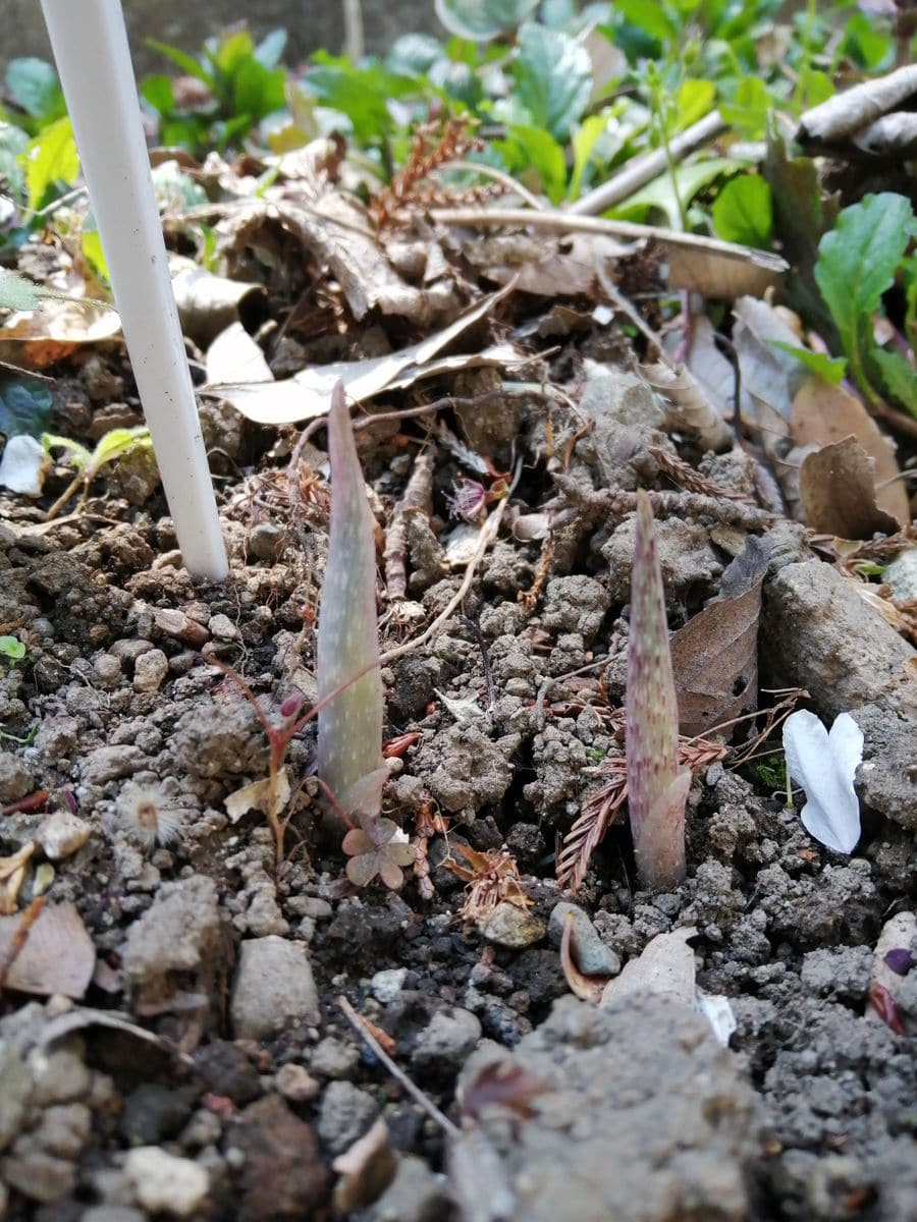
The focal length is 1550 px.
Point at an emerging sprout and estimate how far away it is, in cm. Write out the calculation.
Pixel: (654, 725)
Edges: (640, 494), (661, 890)
Size in pixels = sqrt((661 - 640)^2 + (890 - 494)^2) = 397 px
True size: about 7.3 cm
Distance from the camera = focal length * true size / size in pixels = 1550 * 7.3 / 397 = 28.5 cm
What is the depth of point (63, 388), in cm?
38.3
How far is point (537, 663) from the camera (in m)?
0.334
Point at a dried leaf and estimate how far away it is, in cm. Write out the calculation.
Pixel: (363, 373)
Edges: (204, 392), (509, 348)
Size in pixels = sqrt((509 - 204)^2 + (392 - 348)^2) = 308 px
True size: about 7.7 cm
Distance from the camera = focal length * true size / size in pixels = 1550 * 7.7 / 308 = 38.8 cm
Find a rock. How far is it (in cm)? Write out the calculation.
Pixel: (173, 934)
Edges: (135, 988), (212, 881)
Size in pixels = sqrt((212 - 135)^2 + (988 - 881)^2) = 132 px
True size: about 2.2 cm
Distance from the camera = focal length * true size / size in pixels = 1550 * 2.2 / 132 = 25.8 cm
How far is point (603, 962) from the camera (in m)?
0.287
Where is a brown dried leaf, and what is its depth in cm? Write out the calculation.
Pixel: (721, 648)
Edges: (692, 735), (753, 536)
Size in pixels = sqrt((753 - 692)^2 + (735 - 536)^2) = 208 px
True size: about 4.5 cm
Distance from the camera = focal length * true size / size in pixels = 1550 * 4.5 / 208 = 33.5 cm
